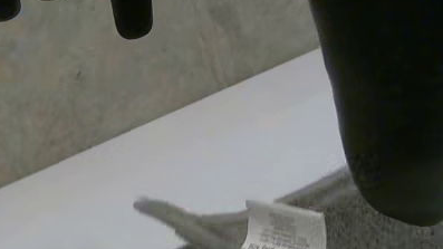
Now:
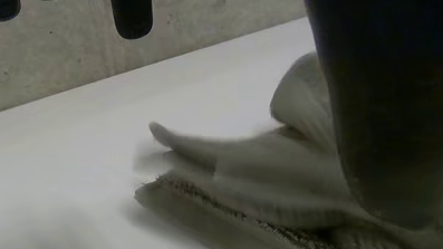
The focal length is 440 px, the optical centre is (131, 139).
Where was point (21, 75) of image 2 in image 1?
[139, 96]
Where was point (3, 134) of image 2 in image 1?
[136, 156]
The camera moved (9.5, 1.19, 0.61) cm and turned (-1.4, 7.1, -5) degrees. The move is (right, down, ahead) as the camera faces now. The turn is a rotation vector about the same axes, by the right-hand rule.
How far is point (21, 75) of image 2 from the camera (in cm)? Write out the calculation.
Match in image 1: (139, 96)
Lens distortion: small
Corrected for the turn = (139, 96) rotated by (1.4, -7.1, 5) degrees = (89, 83)
Shift in x = 89 - 21 = 68 px
Pixels from centre = 89 - 131 = -42 px
Depth = (focal length * move right - pixels from centre * move ahead) / shift = (440 * 9.5 - (-42) * 0.61) / 68 = (4180 - (-25.62)) / 68 = 4205.62 / 68 = 61.8 cm
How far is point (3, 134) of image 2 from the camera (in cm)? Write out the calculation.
Match in image 1: (136, 156)
Lens distortion: small
Corrected for the turn = (136, 156) rotated by (1.4, -7.1, 5) degrees = (80, 143)
Shift in x = 80 - 3 = 77 px
Pixels from centre = 80 - 131 = -51 px
Depth = (focal length * move right - pixels from centre * move ahead) / shift = (440 * 9.5 - (-51) * 0.61) / 77 = (4180 - (-31.11)) / 77 = 4211.11 / 77 = 54.7 cm
